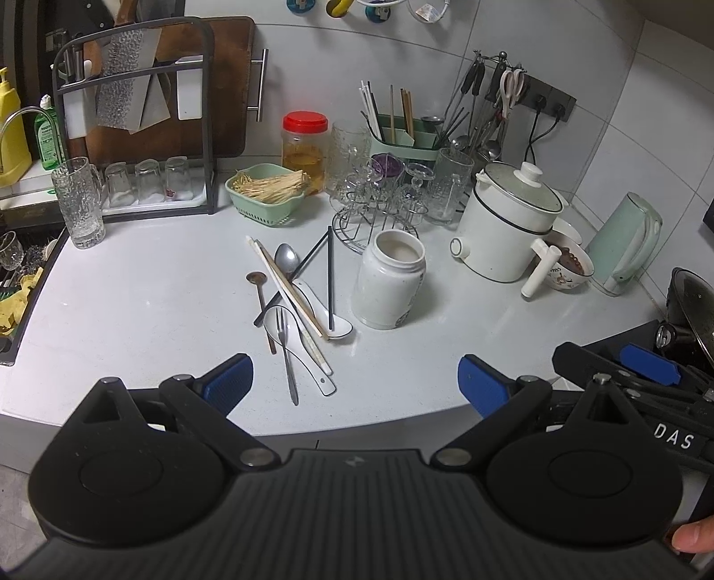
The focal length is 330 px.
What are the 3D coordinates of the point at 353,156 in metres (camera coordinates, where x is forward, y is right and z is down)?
(0.626, -0.005, -0.243)

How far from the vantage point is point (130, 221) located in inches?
21.39

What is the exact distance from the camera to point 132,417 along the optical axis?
6.6 cm

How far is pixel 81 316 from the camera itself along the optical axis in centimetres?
38.0

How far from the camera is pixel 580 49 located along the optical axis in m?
0.602

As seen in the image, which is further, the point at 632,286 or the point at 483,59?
the point at 632,286

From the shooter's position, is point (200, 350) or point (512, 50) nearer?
point (200, 350)

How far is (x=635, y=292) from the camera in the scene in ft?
2.372

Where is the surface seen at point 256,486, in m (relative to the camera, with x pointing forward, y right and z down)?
(0.050, -0.018, 0.036)

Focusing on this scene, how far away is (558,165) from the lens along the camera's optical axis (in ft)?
2.944

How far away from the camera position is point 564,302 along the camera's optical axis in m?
0.611

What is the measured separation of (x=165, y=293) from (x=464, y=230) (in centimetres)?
53.0

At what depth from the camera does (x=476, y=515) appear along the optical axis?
0.139 feet

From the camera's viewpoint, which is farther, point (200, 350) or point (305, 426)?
point (200, 350)

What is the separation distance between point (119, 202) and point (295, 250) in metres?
0.390

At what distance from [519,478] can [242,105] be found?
68.2 centimetres

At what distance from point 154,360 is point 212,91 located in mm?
493
